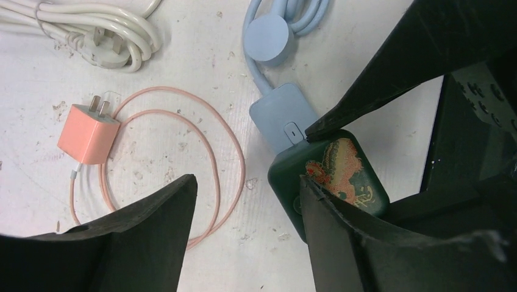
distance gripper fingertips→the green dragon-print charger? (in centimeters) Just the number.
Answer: 4.8
